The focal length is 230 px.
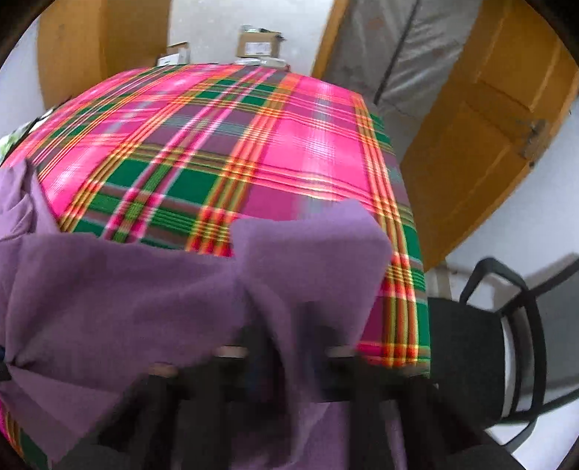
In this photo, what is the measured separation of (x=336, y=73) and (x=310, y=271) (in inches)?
60.76

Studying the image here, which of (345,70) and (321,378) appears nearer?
(321,378)

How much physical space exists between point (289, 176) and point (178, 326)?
6.17 inches

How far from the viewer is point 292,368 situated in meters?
0.10

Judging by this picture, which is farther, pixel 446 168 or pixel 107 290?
pixel 446 168

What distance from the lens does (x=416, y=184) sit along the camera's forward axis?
1.24 metres

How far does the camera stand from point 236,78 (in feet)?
1.20

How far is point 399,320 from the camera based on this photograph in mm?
141

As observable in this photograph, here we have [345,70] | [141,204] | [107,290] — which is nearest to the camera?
[107,290]

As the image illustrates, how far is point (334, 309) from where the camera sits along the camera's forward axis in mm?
121

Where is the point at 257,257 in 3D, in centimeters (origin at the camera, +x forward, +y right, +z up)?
(13.3, -1.9, -1.3)

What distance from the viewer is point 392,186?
0.24 meters

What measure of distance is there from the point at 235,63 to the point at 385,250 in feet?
3.97

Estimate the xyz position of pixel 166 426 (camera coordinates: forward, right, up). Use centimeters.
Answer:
(4.2, -3.6, -5.5)

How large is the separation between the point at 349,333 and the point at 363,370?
55 millimetres

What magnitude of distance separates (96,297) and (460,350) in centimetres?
73.9

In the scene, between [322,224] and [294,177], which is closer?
[322,224]

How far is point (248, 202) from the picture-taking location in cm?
18.0

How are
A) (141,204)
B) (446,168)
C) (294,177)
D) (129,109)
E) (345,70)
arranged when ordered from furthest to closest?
(345,70), (446,168), (129,109), (294,177), (141,204)

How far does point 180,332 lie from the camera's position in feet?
0.33

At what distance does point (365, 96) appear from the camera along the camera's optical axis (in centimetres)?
128.6

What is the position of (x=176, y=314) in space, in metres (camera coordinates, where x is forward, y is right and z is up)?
(0.106, -0.060, -0.041)

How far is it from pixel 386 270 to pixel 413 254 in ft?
0.13
